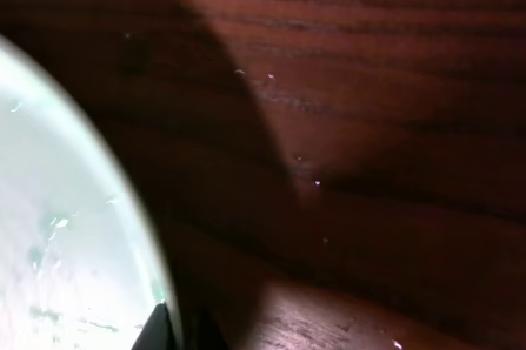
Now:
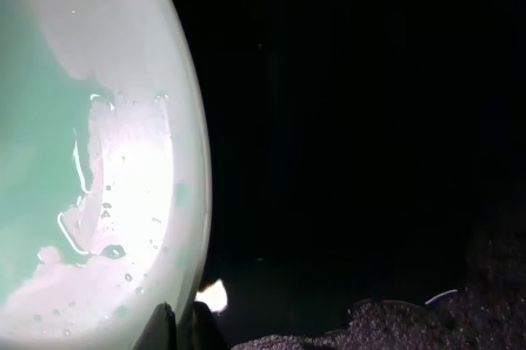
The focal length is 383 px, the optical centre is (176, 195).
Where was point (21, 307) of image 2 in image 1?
out of view
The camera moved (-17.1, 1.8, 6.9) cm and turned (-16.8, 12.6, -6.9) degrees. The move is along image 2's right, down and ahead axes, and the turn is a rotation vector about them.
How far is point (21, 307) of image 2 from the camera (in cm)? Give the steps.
In image 1: out of view, so can't triangulate
Depth: about 13.4 cm
